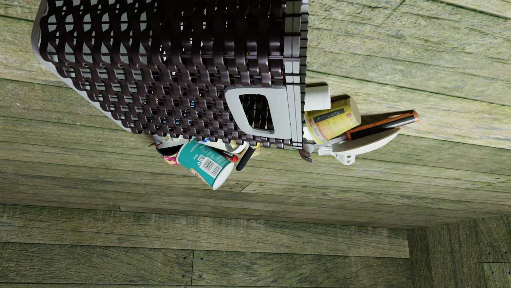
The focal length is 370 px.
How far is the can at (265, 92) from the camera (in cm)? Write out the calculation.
Edge pixels: (226, 90), (286, 90)
Actual size across the view: about 11.7 cm
Size in pixels = 286 - 226 = 60 px
Distance = focal length * actual size / size in pixels = 370 * 11.7 / 60 = 72.2 cm
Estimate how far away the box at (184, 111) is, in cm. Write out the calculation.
Edge pixels: (143, 103), (224, 103)
Actual size across the view: about 20.0 cm
Size in pixels = 224 - 143 = 81 px
Distance = focal length * actual size / size in pixels = 370 * 20.0 / 81 = 91.4 cm
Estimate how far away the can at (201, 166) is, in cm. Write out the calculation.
Edge pixels: (182, 145), (226, 179)
Actual size across the view: about 16.7 cm
Size in pixels = sqrt((226 - 182)^2 + (179 - 145)^2) = 56 px
Distance = focal length * actual size / size in pixels = 370 * 16.7 / 56 = 110.3 cm
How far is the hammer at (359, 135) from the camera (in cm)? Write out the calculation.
Edge pixels: (299, 152), (418, 120)
Actual size across the view: about 32.1 cm
Size in pixels = sqrt((418 - 299)^2 + (152 - 120)^2) = 123 px
Distance = focal length * actual size / size in pixels = 370 * 32.1 / 123 = 96.6 cm
